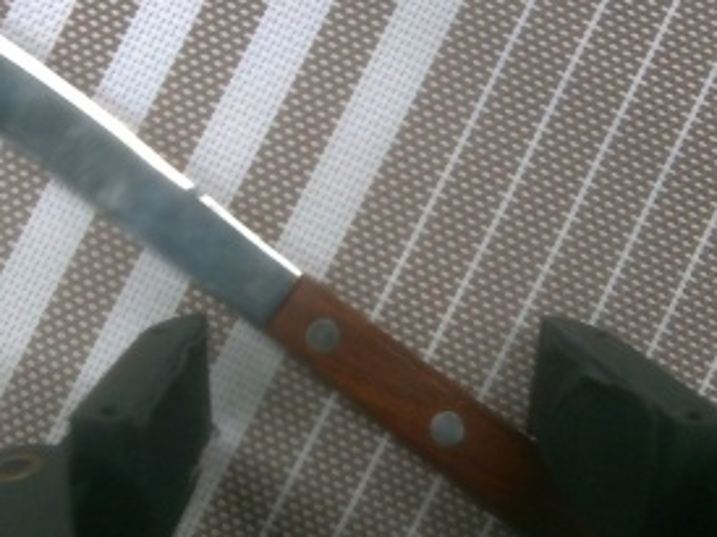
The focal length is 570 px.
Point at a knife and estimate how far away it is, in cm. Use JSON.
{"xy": [48, 119], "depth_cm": 11.5}
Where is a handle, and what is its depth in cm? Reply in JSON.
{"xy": [433, 415], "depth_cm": 11.7}
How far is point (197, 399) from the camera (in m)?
0.086
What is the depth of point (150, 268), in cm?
11.8
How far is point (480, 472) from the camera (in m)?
0.111
